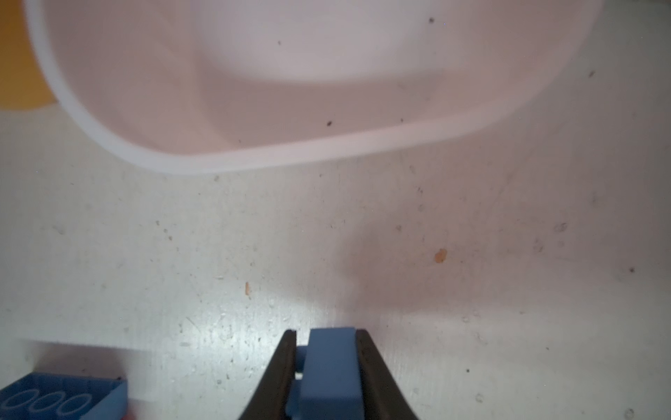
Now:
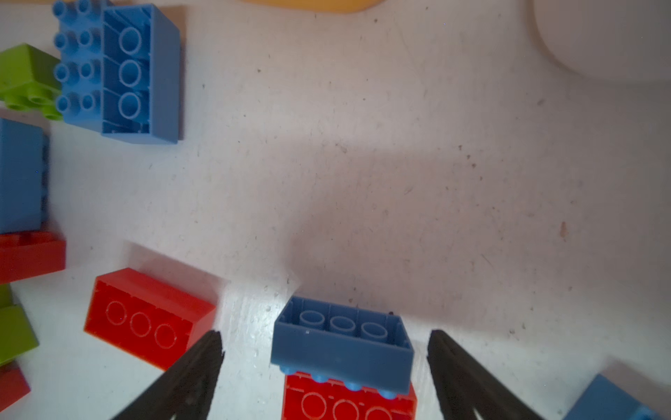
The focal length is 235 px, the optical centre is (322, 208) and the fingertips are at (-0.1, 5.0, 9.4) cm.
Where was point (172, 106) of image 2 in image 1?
out of view
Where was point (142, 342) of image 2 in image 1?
out of view
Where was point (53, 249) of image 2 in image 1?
out of view
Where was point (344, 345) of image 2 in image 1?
out of view
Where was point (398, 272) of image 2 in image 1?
[120, 339]
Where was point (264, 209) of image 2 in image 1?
out of view
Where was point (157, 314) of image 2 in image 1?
out of view
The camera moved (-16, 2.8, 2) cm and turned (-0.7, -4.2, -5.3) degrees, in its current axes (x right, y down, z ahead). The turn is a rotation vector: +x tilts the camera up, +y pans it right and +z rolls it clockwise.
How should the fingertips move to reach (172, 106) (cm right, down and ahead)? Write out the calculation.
Same point in image 1: out of view, so can't triangulate
Depth ≈ 13.8 cm
Right of the camera ≈ -8.7 cm
Down from the camera ≈ -5.6 cm
Offset = (right, down, depth) − fingertips = (-8.7, -5.6, 13.8) − (-0.1, 5.0, 9.4) = (-8.6, -10.6, 4.4) cm
Between the fingers? no
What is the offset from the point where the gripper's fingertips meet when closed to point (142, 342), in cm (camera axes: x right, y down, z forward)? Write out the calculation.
Same point in image 1: out of view, so can't triangulate
Depth ≈ 13.3 cm
Right of the camera ≈ -10.1 cm
Down from the camera ≈ 7.1 cm
Offset = (right, down, depth) − fingertips = (-10.1, 7.1, 13.3) − (-0.1, 5.0, 9.4) = (-10.0, 2.1, 3.9) cm
Between the fingers? no
